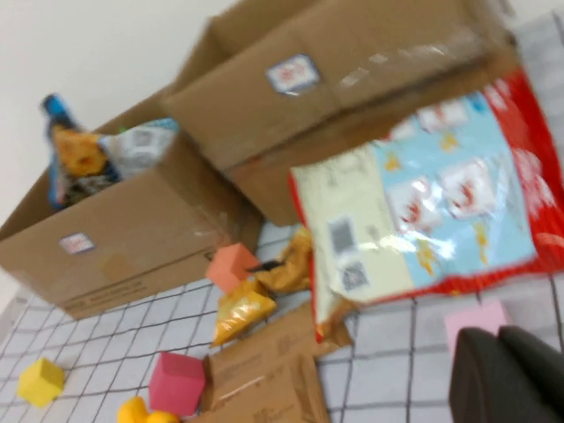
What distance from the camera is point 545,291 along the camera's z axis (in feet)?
1.160

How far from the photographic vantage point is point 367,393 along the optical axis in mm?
377

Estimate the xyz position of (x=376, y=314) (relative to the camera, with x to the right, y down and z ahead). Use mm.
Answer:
(76, 71, 420)

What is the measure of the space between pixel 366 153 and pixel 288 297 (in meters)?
0.154

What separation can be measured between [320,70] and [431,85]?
0.290 feet

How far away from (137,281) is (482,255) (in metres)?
0.408

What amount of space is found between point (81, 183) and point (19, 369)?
29.5cm

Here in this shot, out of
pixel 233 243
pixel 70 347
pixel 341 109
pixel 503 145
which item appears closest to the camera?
pixel 503 145

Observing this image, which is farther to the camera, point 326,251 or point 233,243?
point 233,243

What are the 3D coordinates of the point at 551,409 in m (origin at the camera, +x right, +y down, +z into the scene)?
(0.043, 0.029, 0.085)

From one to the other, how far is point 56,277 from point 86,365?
0.366 feet

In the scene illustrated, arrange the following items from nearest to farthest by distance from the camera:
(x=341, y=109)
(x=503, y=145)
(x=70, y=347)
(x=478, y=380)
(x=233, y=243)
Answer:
(x=478, y=380) < (x=503, y=145) < (x=341, y=109) < (x=233, y=243) < (x=70, y=347)

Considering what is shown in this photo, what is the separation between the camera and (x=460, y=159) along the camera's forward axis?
0.369m

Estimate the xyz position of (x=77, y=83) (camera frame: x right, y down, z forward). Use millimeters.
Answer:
(-271, -188, 723)

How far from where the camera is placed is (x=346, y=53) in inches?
16.23

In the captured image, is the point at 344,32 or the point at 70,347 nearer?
the point at 344,32

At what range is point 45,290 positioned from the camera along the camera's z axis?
0.672 m

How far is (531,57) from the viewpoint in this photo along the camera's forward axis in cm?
52.6

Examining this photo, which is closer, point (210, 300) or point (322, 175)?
point (322, 175)

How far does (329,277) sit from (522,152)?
0.155 metres

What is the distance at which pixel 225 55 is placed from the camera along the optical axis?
598 mm

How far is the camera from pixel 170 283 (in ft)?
2.044

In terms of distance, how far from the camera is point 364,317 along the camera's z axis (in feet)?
1.394
